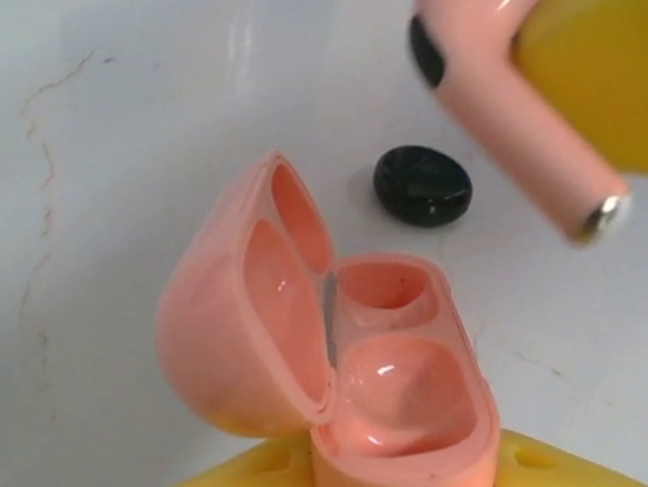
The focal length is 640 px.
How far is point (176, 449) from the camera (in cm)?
19.3
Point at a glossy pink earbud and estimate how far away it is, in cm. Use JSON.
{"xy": [500, 55], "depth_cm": 5.4}
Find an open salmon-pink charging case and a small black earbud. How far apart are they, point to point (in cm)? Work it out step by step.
Open salmon-pink charging case: at (363, 386), depth: about 7.6 cm
Small black earbud: at (423, 183), depth: about 30.3 cm
Gap in the image plane: about 4.5 cm
Depth gap = 30.3 - 7.6 = 22.7 cm
Straight-line distance = sqrt(gap in the image plane^2 + depth gap^2) = sqrt(4.5^2 + 22.7^2) = 23.1 cm
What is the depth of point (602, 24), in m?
0.047
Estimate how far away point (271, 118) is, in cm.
34.3
